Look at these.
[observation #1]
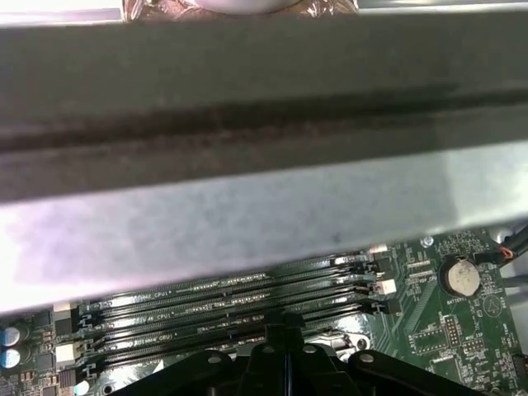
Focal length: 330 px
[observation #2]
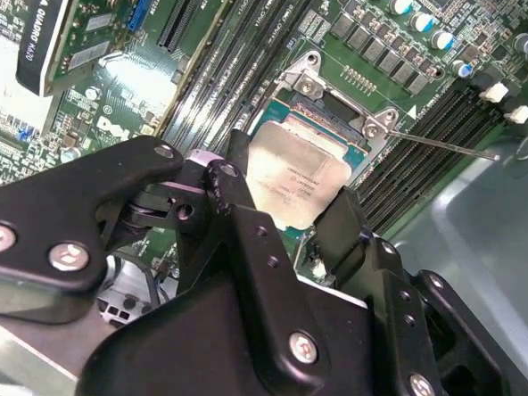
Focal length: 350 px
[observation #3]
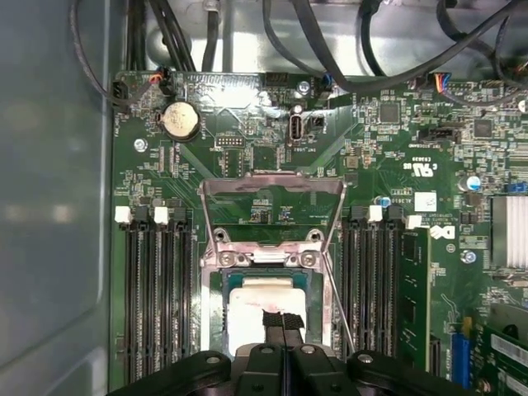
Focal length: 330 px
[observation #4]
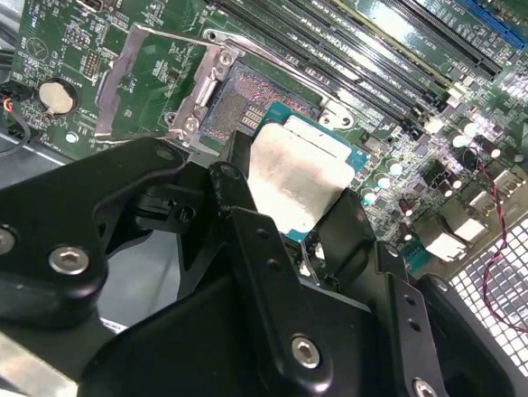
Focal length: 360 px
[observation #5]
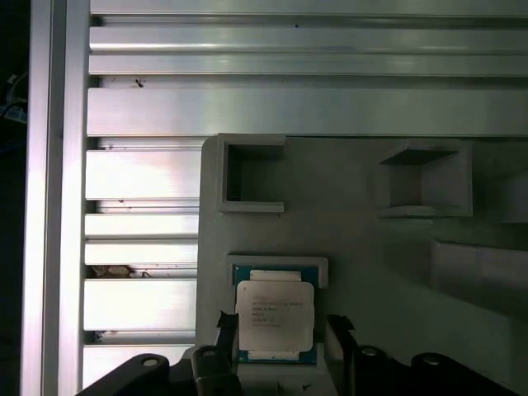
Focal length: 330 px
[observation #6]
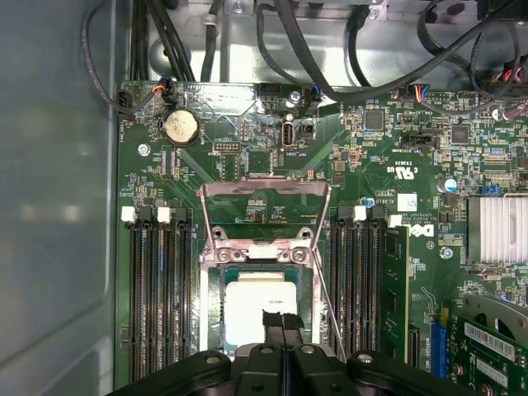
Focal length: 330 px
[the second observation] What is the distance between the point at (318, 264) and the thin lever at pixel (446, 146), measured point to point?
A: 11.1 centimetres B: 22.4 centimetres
A

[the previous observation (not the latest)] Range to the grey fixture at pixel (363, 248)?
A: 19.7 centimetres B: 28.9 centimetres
A

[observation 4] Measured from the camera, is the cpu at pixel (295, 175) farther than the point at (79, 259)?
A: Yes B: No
A

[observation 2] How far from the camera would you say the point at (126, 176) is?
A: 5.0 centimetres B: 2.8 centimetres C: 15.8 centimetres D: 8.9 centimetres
D

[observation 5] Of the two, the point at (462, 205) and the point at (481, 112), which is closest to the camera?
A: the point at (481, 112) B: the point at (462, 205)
B

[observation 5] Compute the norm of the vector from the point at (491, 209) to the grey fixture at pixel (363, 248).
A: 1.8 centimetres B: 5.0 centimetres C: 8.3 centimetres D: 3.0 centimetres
C

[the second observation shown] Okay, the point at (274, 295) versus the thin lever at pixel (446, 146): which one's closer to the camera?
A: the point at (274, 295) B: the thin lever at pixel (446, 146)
A

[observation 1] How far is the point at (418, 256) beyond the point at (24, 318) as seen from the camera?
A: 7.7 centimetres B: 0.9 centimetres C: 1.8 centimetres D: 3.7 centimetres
D

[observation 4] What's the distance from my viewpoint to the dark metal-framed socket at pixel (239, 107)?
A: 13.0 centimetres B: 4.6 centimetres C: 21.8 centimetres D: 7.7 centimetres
C

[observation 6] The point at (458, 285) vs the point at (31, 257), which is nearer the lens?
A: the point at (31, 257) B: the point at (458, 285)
A

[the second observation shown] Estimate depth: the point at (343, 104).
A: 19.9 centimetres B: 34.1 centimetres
A

